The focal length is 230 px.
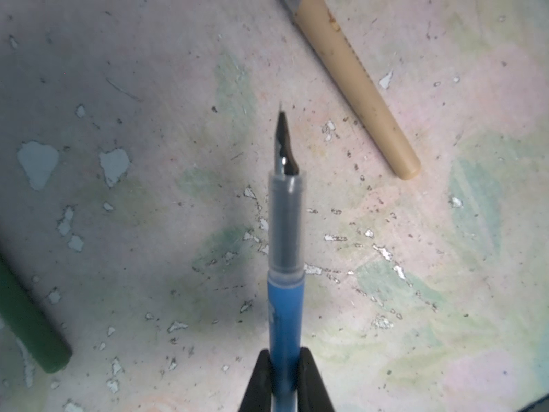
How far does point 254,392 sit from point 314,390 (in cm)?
1.8

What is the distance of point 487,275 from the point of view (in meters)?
0.111

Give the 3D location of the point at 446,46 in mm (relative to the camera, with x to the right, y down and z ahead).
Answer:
(75, -64, 103)

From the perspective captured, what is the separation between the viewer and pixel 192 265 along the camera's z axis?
0.115 metres

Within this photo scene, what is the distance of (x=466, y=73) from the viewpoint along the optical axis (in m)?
0.103

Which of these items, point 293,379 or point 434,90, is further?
point 434,90

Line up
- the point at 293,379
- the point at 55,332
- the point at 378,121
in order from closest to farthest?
the point at 293,379, the point at 378,121, the point at 55,332

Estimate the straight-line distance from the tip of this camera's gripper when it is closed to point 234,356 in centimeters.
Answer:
4.2

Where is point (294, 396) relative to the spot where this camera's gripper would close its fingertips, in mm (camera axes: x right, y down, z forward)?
(4, 6, -11)

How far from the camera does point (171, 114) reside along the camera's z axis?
0.109m

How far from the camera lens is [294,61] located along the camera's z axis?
10.5cm

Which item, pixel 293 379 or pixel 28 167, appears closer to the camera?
pixel 293 379

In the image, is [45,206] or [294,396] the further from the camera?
[45,206]

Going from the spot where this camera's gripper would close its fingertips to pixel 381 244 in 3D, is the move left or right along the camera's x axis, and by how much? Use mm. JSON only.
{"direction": "right", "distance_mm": 50}

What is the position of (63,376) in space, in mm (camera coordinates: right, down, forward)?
(-115, 87, 123)

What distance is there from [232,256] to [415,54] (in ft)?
0.390

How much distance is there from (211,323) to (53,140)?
0.357 ft

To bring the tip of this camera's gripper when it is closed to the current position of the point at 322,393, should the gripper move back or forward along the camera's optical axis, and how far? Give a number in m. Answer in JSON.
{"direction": "back", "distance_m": 0.025}

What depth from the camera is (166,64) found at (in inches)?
4.21

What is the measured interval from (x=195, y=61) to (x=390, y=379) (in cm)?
17.8

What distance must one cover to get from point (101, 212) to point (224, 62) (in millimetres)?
87

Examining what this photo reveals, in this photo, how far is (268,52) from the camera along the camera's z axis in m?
0.105

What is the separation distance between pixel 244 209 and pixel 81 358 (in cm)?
11.7

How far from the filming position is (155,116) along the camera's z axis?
4.30 inches

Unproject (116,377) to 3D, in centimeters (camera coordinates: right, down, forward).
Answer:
(-8.6, 8.8, 12.2)

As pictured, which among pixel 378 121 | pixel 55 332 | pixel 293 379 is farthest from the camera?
pixel 55 332

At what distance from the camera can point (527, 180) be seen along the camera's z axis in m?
0.107
